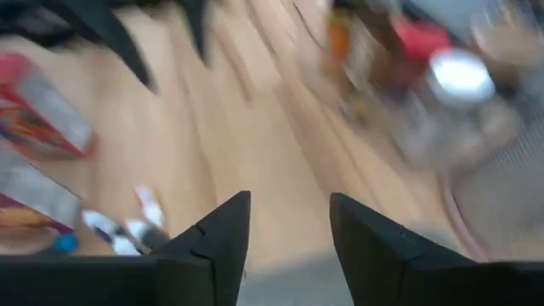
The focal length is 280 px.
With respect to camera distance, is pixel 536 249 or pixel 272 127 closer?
pixel 536 249

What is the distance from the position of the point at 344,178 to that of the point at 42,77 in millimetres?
338

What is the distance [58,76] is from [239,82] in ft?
0.961

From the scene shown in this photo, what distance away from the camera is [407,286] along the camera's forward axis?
2.22 inches

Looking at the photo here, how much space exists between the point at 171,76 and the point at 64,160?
182 millimetres

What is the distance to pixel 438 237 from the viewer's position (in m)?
0.265

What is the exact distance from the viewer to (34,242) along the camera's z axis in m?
0.282

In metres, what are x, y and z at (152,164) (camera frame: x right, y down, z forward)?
(-0.140, 0.012, 0.329)

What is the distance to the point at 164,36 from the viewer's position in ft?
1.562

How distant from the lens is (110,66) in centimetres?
43.8

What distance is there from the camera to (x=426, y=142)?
10.64 inches

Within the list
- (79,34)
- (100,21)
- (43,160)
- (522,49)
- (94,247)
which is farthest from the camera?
(43,160)

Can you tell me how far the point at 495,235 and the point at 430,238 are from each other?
52 millimetres

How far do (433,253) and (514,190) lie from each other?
207 millimetres

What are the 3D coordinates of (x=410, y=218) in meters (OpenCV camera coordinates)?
(0.142, 0.065, 0.277)

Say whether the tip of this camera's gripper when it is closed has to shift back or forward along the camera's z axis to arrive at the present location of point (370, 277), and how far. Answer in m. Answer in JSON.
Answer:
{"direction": "back", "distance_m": 0.037}

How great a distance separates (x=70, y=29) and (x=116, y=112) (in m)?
0.189

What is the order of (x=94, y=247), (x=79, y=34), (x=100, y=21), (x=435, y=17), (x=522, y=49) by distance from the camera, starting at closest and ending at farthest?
(x=100, y=21) < (x=79, y=34) < (x=522, y=49) < (x=94, y=247) < (x=435, y=17)

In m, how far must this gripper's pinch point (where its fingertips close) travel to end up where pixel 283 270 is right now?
0.171

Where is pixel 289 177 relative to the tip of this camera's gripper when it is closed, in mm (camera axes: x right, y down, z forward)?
(12, 7, 202)

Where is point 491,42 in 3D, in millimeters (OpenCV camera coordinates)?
(204, -103, 250)

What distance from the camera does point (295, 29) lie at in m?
0.467

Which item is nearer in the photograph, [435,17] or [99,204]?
[99,204]

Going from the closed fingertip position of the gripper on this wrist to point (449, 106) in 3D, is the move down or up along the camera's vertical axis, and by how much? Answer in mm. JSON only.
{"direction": "up", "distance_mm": 59}

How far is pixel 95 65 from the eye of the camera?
0.443 metres

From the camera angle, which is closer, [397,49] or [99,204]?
[397,49]

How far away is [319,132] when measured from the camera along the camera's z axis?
34.4 centimetres
